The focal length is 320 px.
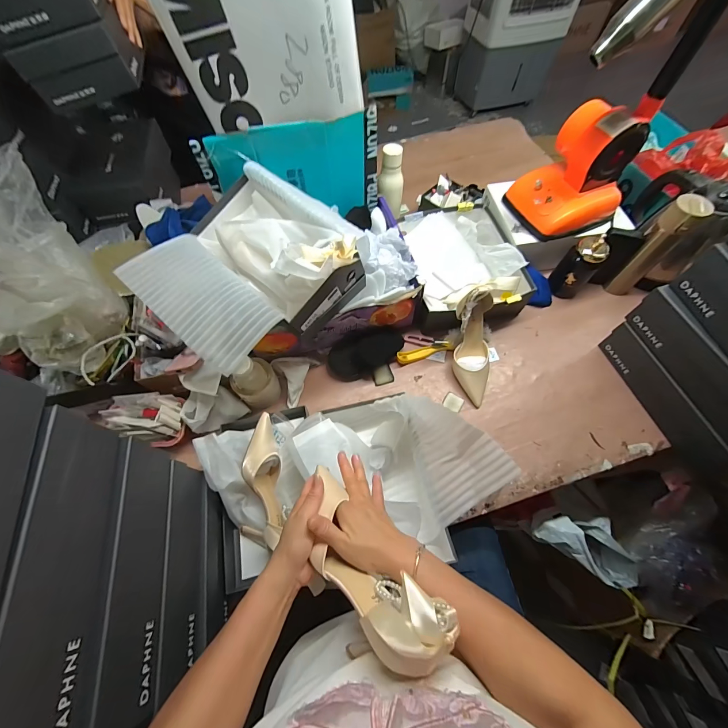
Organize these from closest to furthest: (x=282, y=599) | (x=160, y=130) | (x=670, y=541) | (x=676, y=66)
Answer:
(x=282, y=599)
(x=676, y=66)
(x=670, y=541)
(x=160, y=130)

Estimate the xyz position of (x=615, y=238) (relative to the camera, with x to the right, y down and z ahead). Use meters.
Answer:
(0.595, -0.298, 0.776)

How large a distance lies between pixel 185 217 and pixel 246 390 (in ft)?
1.478

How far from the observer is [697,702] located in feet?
2.545

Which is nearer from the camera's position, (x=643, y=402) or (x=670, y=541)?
(x=643, y=402)

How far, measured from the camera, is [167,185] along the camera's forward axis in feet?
3.306

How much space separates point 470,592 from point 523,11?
114.66 inches

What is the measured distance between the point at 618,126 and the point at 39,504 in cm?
104.0

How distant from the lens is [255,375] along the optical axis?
0.653 metres

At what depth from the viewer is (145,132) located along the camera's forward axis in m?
0.919

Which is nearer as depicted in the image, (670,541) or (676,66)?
(676,66)

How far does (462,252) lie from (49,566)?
2.927 ft

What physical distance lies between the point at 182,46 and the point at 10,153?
14.55 inches

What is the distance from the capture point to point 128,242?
2.646 ft

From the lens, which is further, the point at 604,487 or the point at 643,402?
the point at 604,487

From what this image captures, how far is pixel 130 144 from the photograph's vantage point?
36.12 inches

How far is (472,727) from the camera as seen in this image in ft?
0.716

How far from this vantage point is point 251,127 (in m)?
0.605

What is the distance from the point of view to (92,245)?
2.491 ft

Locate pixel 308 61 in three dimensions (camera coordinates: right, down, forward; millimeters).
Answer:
(-93, -502, 539)

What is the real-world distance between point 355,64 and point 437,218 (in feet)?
1.276

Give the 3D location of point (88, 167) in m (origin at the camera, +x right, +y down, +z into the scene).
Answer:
(-0.735, -0.524, 0.854)

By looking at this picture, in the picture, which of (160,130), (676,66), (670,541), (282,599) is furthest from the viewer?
(160,130)
